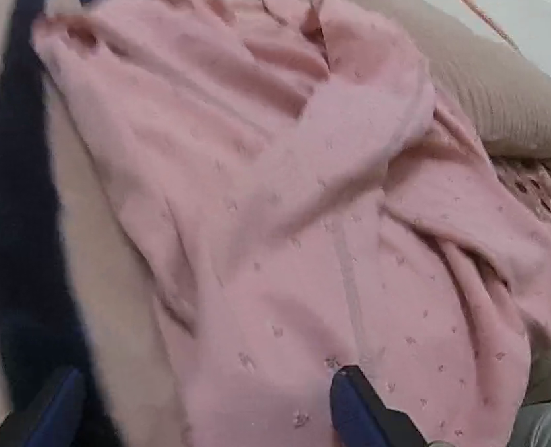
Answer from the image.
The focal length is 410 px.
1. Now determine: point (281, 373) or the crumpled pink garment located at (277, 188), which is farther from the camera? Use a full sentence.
Between the crumpled pink garment located at (277, 188) and point (281, 373), the one that lies farther from the camera is the crumpled pink garment located at (277, 188).
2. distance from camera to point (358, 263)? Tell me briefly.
Along the camera's viewing axis, point (358, 263) is 7.1 inches out.
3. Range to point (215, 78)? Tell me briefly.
Along the camera's viewing axis, point (215, 78) is 9.8 inches out.
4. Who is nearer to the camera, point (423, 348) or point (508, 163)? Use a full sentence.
Of point (508, 163) and point (423, 348), the one nearer the lens is point (423, 348).
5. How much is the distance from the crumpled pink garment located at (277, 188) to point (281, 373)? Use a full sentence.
The distance from the crumpled pink garment located at (277, 188) to point (281, 373) is 3.2 inches.
